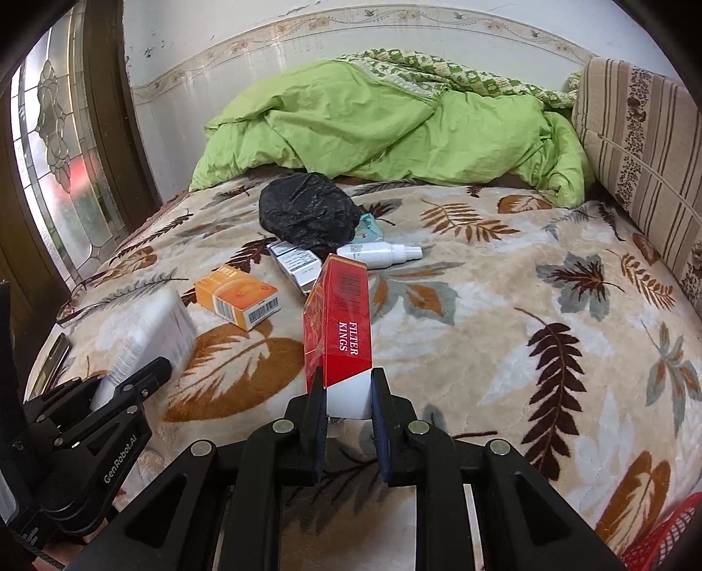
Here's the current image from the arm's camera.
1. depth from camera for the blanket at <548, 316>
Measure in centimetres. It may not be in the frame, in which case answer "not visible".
About 21.1cm.
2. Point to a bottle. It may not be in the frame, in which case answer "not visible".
<379, 254>
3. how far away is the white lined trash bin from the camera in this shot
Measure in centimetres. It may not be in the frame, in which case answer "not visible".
not visible
